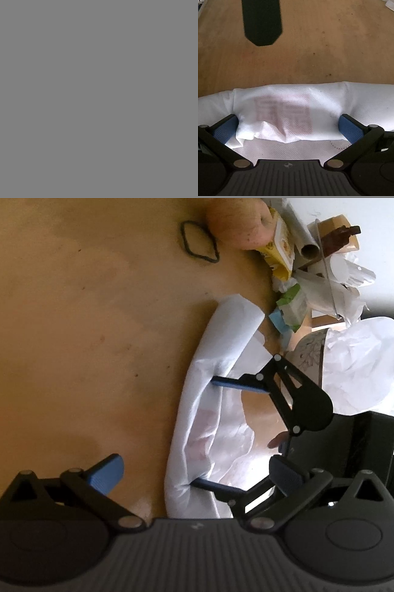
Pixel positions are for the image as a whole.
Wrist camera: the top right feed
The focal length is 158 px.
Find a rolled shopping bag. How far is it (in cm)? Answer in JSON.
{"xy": [364, 105], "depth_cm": 11.1}
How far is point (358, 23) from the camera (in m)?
0.185
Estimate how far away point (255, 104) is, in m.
0.125
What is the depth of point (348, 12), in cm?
19.5
